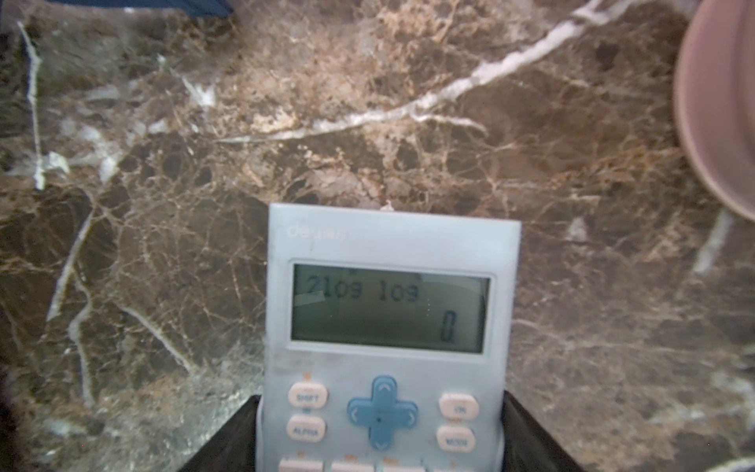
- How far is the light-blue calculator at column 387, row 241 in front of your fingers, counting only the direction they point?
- 0.2 inches.
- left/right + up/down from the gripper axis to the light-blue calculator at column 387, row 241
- 0.2 inches to the right, then 2.1 inches up.
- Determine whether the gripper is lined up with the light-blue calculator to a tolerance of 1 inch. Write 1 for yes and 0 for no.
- 0
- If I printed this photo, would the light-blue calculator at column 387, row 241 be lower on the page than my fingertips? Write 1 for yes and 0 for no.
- 0.
